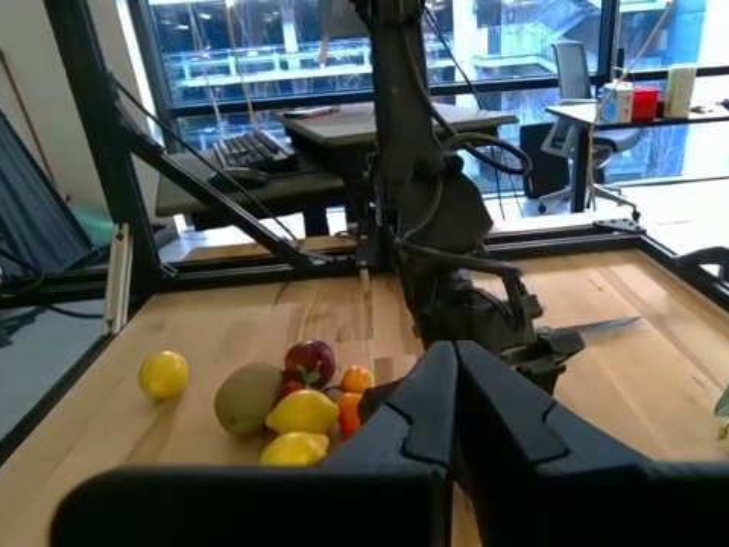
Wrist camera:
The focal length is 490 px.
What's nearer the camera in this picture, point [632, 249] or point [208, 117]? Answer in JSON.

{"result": "point [632, 249]"}

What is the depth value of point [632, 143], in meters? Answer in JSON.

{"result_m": 3.16}

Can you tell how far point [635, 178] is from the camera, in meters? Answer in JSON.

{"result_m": 3.43}

